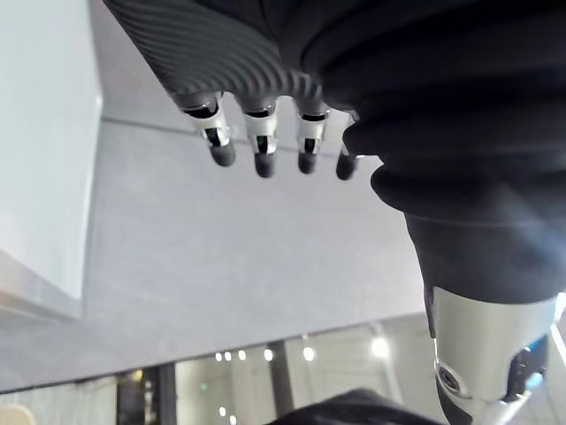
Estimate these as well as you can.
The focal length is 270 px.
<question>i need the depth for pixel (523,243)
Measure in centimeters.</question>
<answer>6.2</answer>
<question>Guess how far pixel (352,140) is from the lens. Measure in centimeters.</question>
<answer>7.6</answer>
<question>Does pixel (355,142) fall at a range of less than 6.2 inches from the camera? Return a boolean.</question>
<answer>true</answer>
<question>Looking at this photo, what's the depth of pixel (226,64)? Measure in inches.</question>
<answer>3.3</answer>
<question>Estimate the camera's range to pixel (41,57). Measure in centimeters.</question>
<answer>32.5</answer>
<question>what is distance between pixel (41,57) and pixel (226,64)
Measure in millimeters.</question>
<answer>405</answer>
